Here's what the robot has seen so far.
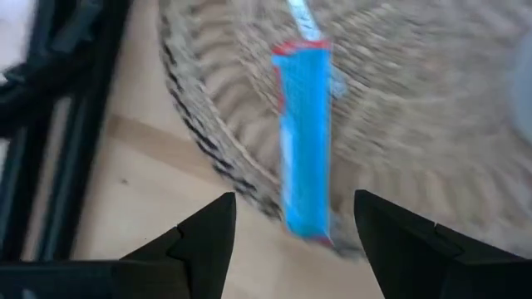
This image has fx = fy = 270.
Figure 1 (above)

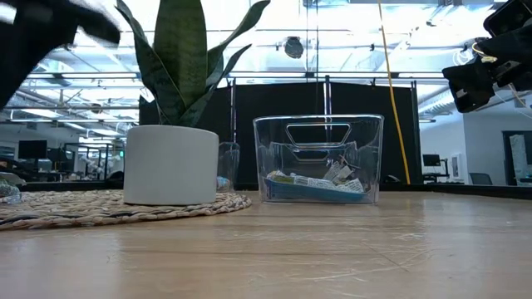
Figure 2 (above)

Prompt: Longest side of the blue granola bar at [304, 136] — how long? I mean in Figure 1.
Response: 0.127 metres.

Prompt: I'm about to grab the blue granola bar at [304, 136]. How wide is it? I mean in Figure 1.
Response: 0.030 metres.

